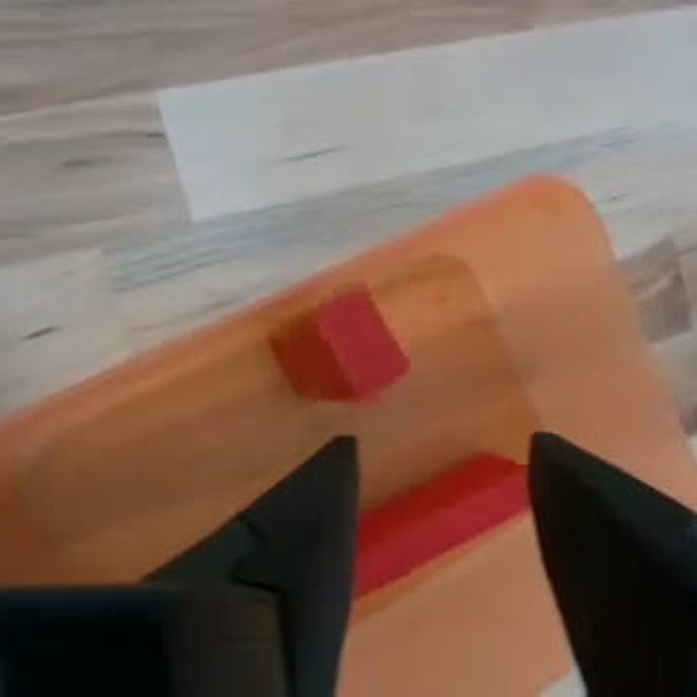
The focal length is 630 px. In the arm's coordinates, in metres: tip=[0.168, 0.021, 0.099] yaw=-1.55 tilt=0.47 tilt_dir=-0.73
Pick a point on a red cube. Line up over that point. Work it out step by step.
Red cube: at (339, 347)
Where the gripper would land: (311, 407)
Error right in the picture ≈ 0.000 m
Error up in the picture ≈ 0.021 m
Picture right, in the arm's axes = (cos(yaw), sin(yaw)) = (cos(-1.55), sin(-1.55)) = (0.021, -1.000)
Picture up, in the arm's axes = (-sin(yaw), cos(yaw)) = (1.000, 0.021)
Move = error right × picture right + error up × picture up = 0.000 × (0.021, -1.000) + 0.021 × (1.000, 0.021) = (0.021, 0.000) m
New position = tip + move = (0.168, 0.021) + (0.021, 0.000) = (0.189, 0.021) m
Distance to move = √(0.021² + 0.000²) = 0.021 m
Lined up before moving (within 0.02 m)? 0.021 ≥ 0.02, so no
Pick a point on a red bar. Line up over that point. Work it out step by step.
Red bar: at (426, 521)
Where the gripper would land: (311, 407)
Error right in the picture ≈ 0.032 m
Error up in the picture ≈ -0.035 m
Picture right, in the arm's axes = (cos(yaw), sin(yaw)) = (cos(-1.55), sin(-1.55)) = (0.021, -1.000)
Picture up, in the arm's axes = (-sin(yaw), cos(yaw)) = (1.000, 0.021)
Move = error right × picture right + error up × picture up = 0.032 × (0.021, -1.000) + (-0.035) × (1.000, 0.021) = (-0.034, -0.033) m
New position = tip + move = (0.168, 0.021) + (-0.034, -0.033) = (0.134, -0.012) m
Distance to move = √((-0.034)² + (-0.033)²) = 0.047 m
Lined up before moving (within 0.02 m)? 0.047 ≥ 0.02, so no
